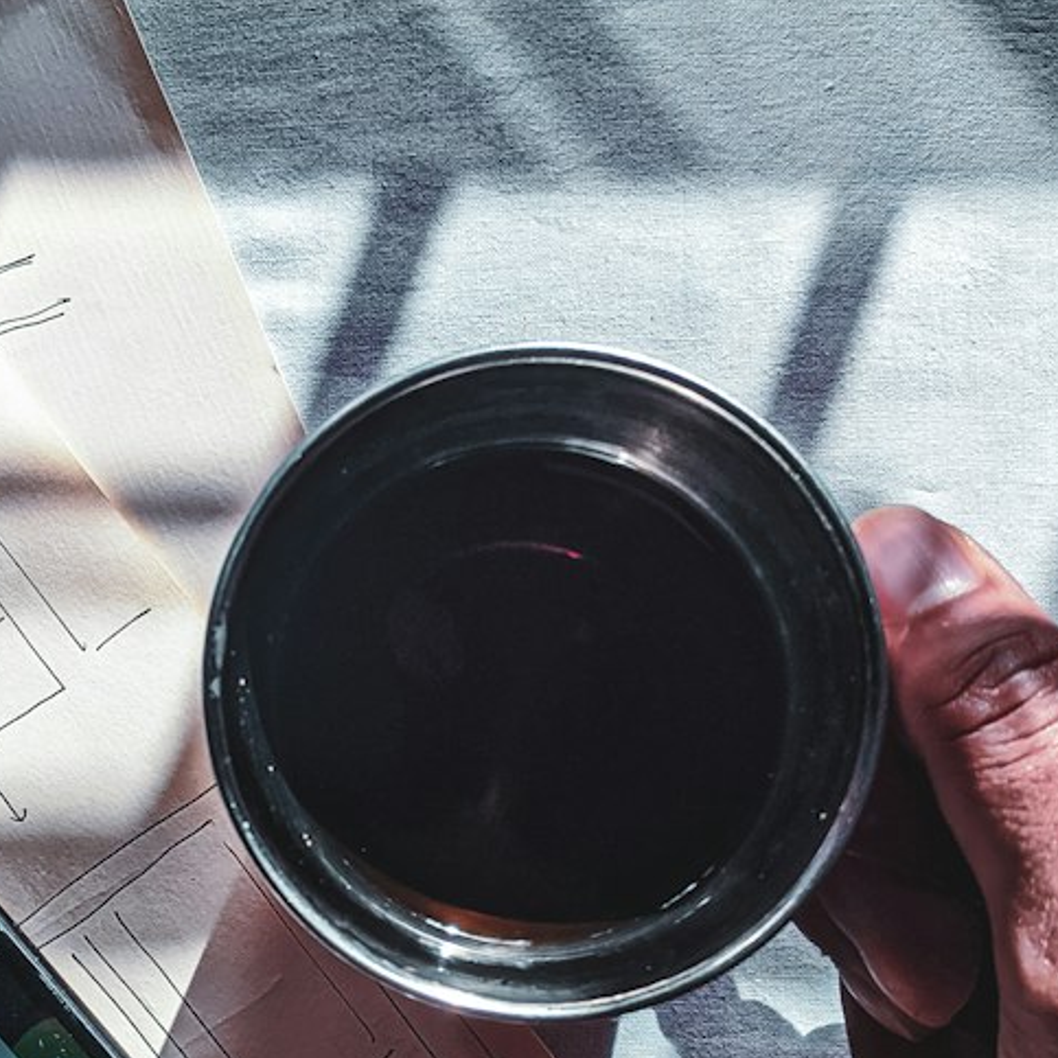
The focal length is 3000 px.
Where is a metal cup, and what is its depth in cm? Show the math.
Location: (728, 509)
Edge pixels: (377, 975), (721, 397)
Size in pixels = √((721 - 377)² + (975 - 397)²) = 673 px
Real size ≈ 9.1 cm
Distance = focal length × real size / size in pixels = 3000 × 9.1 / 673 = 40.6 cm
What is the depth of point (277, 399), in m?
0.479
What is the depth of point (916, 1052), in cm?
45.2
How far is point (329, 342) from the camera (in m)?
0.483
